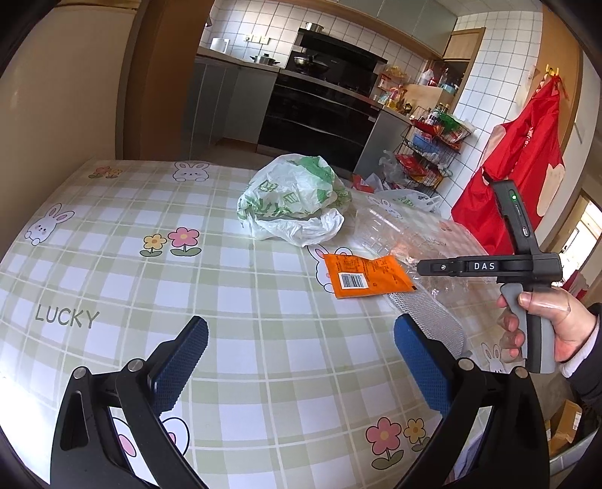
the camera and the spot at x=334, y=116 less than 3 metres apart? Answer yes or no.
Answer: Yes
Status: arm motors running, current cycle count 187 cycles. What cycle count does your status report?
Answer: 187 cycles
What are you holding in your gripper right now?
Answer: Nothing, the gripper is open and empty.
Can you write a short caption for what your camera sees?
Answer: A checked tablecloth with packaging on it sits in front of a kitchen, while a hand holds a device at the right.
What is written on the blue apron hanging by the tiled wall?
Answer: The apron hanging by the tiled wall is red, not blue, and I can't make out any writing on it.
